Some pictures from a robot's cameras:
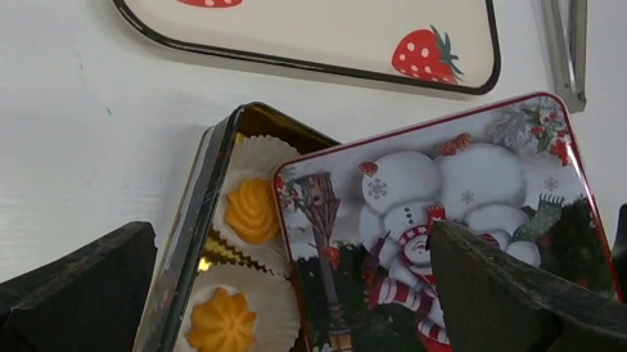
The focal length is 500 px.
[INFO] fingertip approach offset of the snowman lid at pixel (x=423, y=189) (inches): 3
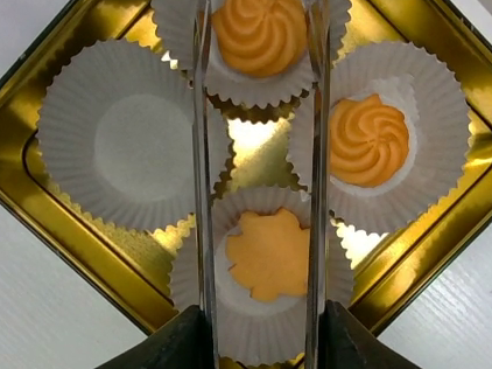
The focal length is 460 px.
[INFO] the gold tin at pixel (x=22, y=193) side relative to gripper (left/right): left
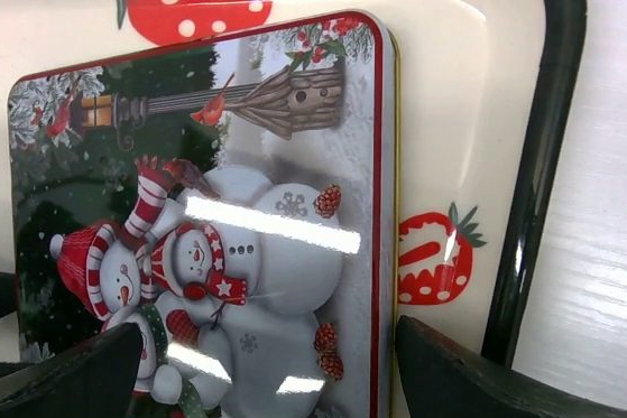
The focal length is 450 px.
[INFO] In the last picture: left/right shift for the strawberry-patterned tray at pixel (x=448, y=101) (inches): right: 2
